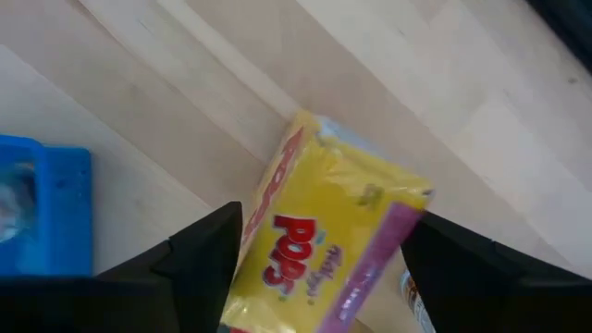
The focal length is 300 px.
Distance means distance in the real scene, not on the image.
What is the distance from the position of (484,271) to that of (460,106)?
172mm

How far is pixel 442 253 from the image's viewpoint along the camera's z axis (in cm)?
7.9

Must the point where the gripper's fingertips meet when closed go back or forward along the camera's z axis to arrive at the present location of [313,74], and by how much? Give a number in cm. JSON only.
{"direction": "forward", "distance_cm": 9.0}

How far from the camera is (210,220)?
0.289 ft

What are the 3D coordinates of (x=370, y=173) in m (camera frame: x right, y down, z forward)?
(0.022, 0.002, 0.086)

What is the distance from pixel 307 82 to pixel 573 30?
172 mm

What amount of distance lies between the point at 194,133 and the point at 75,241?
0.097m

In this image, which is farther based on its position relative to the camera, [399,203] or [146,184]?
[146,184]

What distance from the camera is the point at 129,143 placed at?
20.4cm

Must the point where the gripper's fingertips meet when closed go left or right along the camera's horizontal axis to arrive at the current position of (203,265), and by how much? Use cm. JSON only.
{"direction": "left", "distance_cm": 3.2}

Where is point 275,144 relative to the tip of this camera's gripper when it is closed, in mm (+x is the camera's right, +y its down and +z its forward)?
(-24, -33, 99)

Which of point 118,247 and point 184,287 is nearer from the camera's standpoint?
point 184,287

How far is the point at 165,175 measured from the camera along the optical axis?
20.9cm

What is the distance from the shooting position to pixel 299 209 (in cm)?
8.6

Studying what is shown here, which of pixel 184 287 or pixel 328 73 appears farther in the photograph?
pixel 328 73

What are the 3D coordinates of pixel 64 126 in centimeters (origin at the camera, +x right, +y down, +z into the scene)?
(-15.4, -2.7, 20.0)

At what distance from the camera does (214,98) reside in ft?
0.656

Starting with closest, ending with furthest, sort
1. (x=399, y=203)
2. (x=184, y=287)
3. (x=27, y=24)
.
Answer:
(x=184, y=287), (x=399, y=203), (x=27, y=24)

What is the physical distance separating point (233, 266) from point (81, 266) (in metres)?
0.158

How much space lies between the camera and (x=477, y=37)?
7.79 inches

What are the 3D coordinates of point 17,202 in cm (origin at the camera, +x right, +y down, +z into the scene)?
(-14.1, 1.8, 15.2)

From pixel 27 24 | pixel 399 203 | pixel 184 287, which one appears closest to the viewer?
pixel 184 287

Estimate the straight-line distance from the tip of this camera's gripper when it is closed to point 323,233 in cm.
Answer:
2.2

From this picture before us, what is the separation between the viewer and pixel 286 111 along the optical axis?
0.203 metres

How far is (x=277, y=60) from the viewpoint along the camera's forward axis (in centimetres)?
19.7

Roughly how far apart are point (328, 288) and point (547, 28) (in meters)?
0.229
